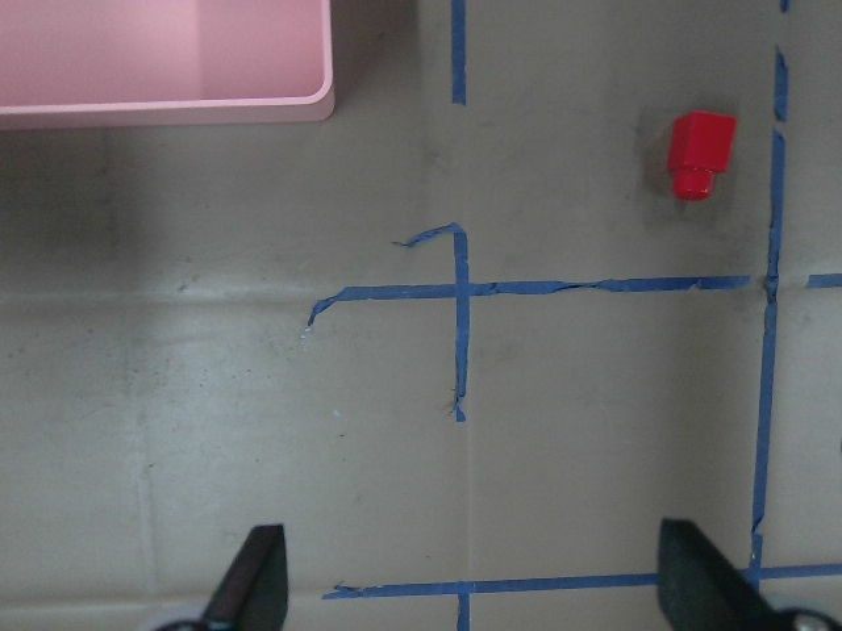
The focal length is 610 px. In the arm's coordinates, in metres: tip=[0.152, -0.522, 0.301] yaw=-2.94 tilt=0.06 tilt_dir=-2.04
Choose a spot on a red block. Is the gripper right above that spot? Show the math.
Red block: pixel (703, 134)
Where the gripper would land: (426, 365)
Offset right in the image: about 0.193 m
Offset up in the image: about 0.163 m
Image right, in the arm's axes = (cos(yaw), sin(yaw)) = (cos(-2.94), sin(-2.94)) = (-0.980, -0.200)
Image up, in the arm's axes = (-sin(yaw), cos(yaw)) = (0.200, -0.980)
Move = offset right * image right + offset up * image up = 0.193 * (-0.980, -0.200) + 0.163 * (0.200, -0.980) = (-0.157, -0.198) m
Goal = tip + move = (0.152, -0.522) + (-0.157, -0.198) = (-0.005, -0.720) m
Distance to move = sqrt((-0.157)^2 + (-0.198)^2) = 0.253 m
Lined up (within 0.02 m)? 0.253 >= 0.02, so no
